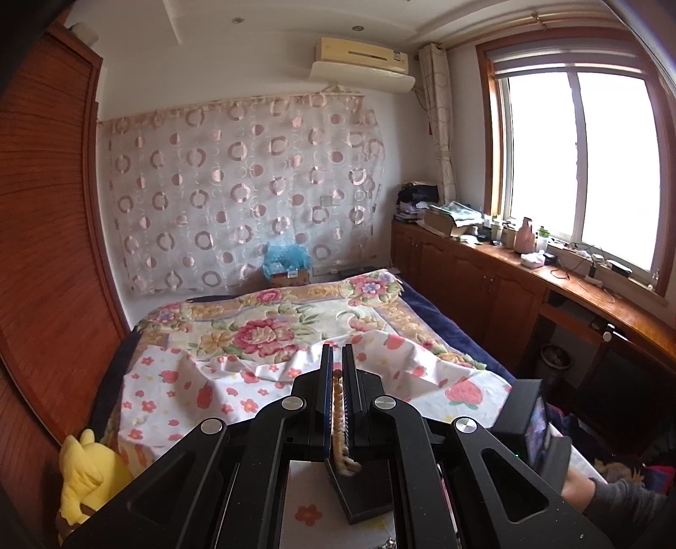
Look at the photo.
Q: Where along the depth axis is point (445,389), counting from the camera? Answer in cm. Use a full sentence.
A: Point (445,389) appears at a camera distance of 45.0 centimeters.
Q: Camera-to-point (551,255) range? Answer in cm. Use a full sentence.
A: From where the picture was taken, point (551,255) is about 119.7 centimeters away.
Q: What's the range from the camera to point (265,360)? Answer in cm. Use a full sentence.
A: Point (265,360) is at a depth of 93.6 centimeters.
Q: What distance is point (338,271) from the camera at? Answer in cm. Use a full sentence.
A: From the viewpoint of this photo, point (338,271) is 222.5 centimeters away.
